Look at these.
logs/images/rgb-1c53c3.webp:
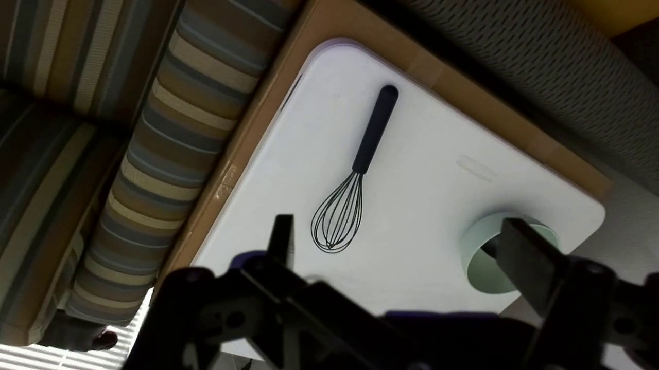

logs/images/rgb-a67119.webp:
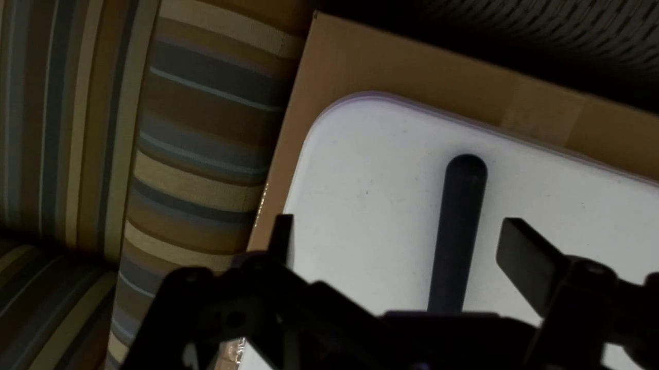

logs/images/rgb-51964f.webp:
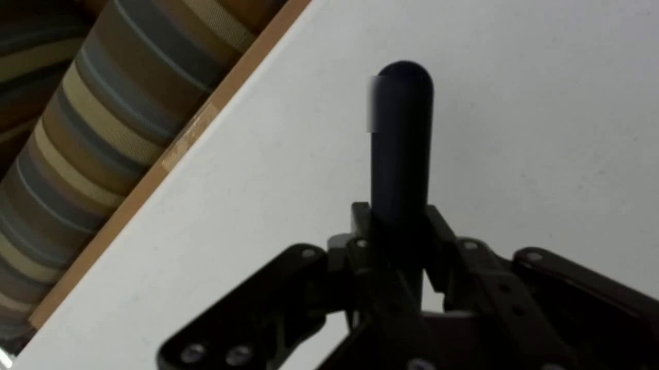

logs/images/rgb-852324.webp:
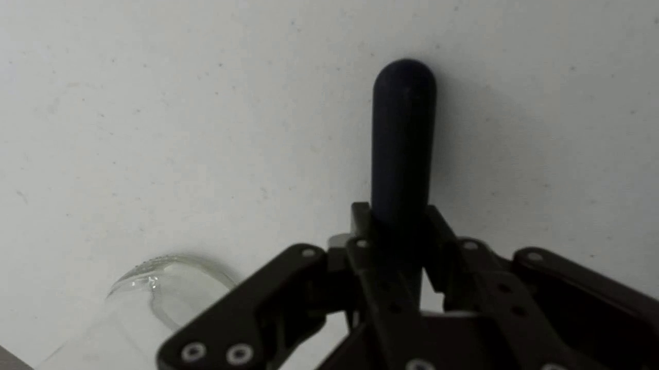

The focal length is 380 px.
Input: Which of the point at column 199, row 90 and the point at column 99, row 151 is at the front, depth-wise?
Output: point at column 199, row 90
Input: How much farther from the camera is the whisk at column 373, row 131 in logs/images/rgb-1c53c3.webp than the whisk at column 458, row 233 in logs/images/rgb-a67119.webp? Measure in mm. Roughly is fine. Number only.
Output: 262
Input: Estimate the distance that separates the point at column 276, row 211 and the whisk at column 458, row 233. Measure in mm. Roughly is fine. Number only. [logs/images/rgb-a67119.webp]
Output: 141
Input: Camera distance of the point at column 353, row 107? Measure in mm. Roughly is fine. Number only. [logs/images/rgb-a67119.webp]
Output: 244
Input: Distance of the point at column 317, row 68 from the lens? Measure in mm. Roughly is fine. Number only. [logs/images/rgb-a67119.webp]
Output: 277
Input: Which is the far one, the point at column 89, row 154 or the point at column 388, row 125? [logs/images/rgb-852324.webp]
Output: point at column 89, row 154
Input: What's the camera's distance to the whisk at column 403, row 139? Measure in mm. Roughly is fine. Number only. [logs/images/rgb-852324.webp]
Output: 139
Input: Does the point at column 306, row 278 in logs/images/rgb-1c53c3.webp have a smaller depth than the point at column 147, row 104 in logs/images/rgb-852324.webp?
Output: Nope.
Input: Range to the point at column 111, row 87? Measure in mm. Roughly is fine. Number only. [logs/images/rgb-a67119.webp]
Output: 522
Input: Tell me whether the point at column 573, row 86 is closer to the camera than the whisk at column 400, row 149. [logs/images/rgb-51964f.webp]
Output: Nope.
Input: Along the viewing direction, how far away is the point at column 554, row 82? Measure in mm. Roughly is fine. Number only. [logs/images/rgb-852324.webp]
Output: 142
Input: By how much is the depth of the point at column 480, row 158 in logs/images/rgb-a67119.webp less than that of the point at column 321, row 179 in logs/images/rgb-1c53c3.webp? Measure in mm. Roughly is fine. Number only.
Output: 312
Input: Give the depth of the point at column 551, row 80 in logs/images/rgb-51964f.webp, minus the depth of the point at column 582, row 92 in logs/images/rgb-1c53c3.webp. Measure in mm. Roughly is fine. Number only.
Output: -341
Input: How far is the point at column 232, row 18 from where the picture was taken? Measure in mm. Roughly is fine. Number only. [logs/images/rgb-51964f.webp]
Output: 292
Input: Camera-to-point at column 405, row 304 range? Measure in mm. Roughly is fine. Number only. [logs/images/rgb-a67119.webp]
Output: 281
